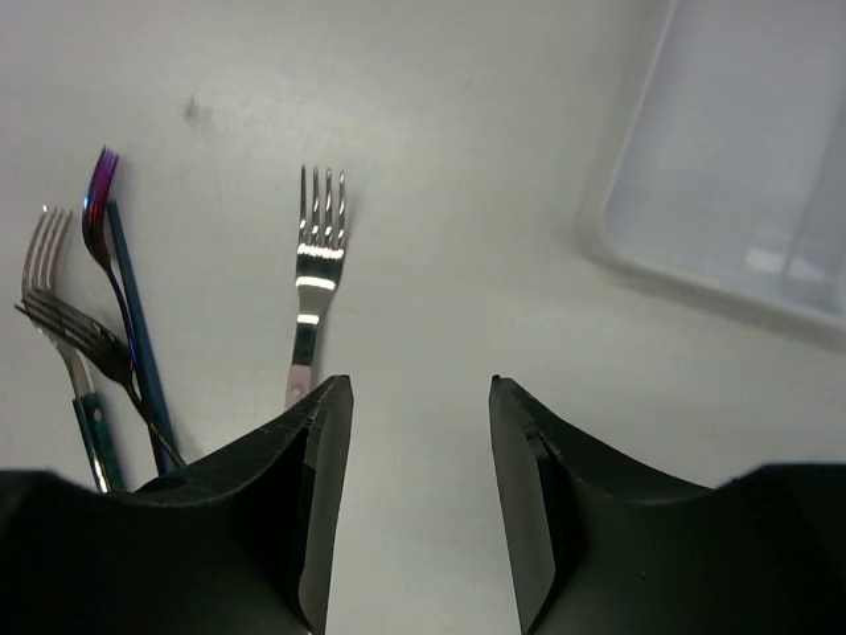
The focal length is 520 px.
In a left-right flipped copy of this picture, which side would the silver fork at (x=321, y=245) be on relative to the dark fork at (x=77, y=330), right or left? left
Is it wrong to say that the dark fork at (x=77, y=330) sits right of the silver fork at (x=321, y=245) from the camera's point of view? yes
